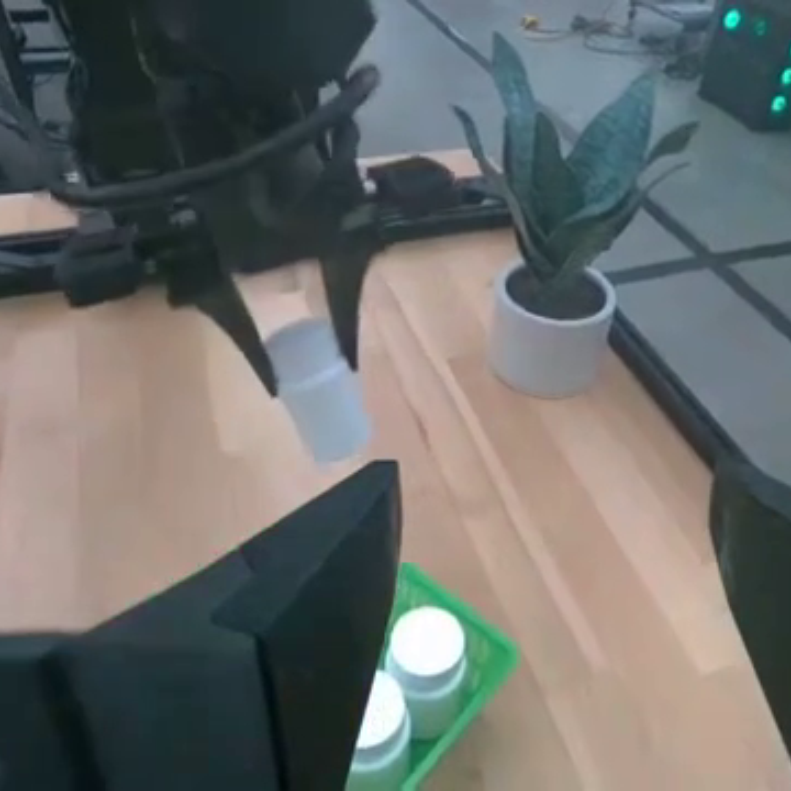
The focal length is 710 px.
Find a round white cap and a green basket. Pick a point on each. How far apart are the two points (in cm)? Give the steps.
Round white cap: at (429, 636), depth ≈ 34.2 cm
Green basket: at (493, 655), depth ≈ 37.2 cm
Gap across the image ≈ 3.7 cm
Depth gap = 37.2 − 34.2 = 3.0 cm
Straight-line distance = √(gap across the image² + depth gap²) = √(3.7² + 3.0²) = 4.8 cm
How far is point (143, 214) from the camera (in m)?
0.310
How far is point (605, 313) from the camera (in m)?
0.554
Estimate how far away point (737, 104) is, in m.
3.456
